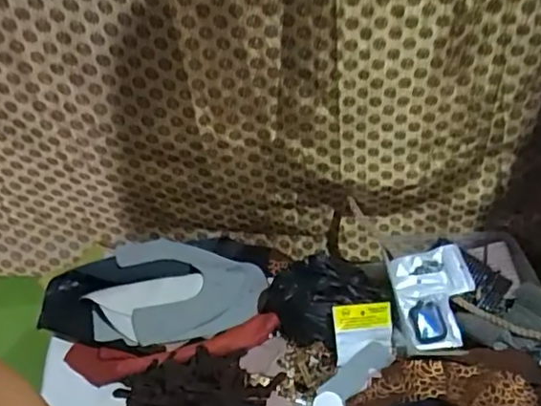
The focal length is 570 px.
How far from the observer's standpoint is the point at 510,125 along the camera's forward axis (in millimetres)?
745

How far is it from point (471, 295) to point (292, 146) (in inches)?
12.00

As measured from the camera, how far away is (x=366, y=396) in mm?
649

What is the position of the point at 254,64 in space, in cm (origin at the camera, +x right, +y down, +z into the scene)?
(-1.8, -16.1, 67.1)

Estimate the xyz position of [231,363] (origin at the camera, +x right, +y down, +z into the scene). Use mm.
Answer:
(-47, 196, 695)

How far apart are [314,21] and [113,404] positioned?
502 millimetres

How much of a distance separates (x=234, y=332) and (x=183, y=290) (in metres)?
0.095

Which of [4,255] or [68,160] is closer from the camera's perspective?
[68,160]

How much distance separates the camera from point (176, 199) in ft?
2.691

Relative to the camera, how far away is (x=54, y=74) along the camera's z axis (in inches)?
26.50

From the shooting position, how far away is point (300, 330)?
28.31 inches

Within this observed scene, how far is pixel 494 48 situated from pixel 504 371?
1.211 ft

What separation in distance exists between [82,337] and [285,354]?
0.259 meters

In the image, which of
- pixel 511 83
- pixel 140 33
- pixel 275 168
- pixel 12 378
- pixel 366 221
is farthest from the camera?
pixel 366 221

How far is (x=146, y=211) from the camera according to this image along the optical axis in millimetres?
842

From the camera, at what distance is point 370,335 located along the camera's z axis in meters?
0.700

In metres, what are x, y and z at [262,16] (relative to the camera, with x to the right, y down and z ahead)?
(-0.009, -0.204, 0.635)

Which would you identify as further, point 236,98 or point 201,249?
point 201,249

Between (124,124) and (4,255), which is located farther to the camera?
(4,255)

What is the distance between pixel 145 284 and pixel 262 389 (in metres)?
0.214

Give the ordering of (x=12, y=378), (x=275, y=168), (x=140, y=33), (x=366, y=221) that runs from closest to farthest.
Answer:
(x=12, y=378)
(x=140, y=33)
(x=275, y=168)
(x=366, y=221)

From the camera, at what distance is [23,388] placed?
35.2cm

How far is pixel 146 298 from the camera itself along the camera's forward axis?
754 mm
